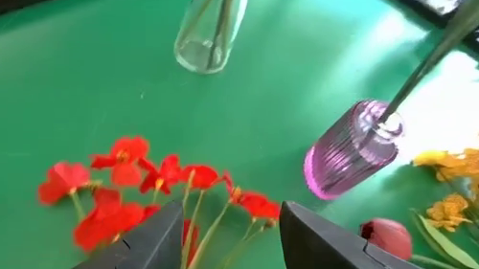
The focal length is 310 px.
**With depth held fixed, what translation aligns the gripper with the smooth rounded red bud?**
14.9 centimetres right and 8.9 centimetres down

**For alignment with the ribbed pink vase, is a rightward move of the end effector required?**
yes

**which way to nudge the arm for the stem @ (73, 194), left or right**
left

**How much does the wrist need to advance for the fingertips to be even with the stem @ (73, 194)?**
10.6 centimetres

